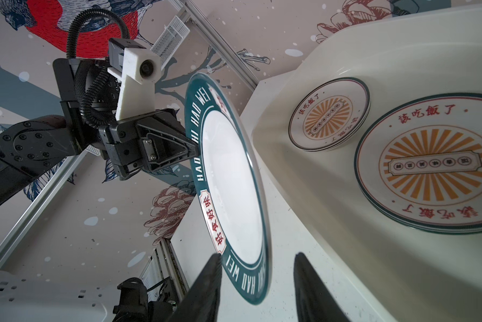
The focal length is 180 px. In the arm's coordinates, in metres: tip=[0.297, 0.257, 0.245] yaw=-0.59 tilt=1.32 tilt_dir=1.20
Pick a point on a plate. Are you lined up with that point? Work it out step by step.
Plate: at (436, 152)
Going straight down, the gripper lands at: (272, 268)
Error right in the image ≈ 0.140 m
Error up in the image ≈ 0.140 m
Image right, in the arm's axes = (cos(yaw), sin(yaw)) = (cos(-0.59), sin(-0.59)) = (0.831, -0.556)
Image up, in the arm's axes = (-sin(yaw), cos(yaw)) = (0.556, 0.831)
Move = error right · image right + error up · image up = 0.140 · (0.831, -0.556) + 0.140 · (0.556, 0.831) = (0.194, 0.038) m
Target = tip + move = (0.297, 0.257) + (0.194, 0.038) = (0.491, 0.295) m
Length of the move = √(0.194² + 0.038²) = 0.198 m
Lined up (within 0.02 m)? 0.198 ≥ 0.02, so no
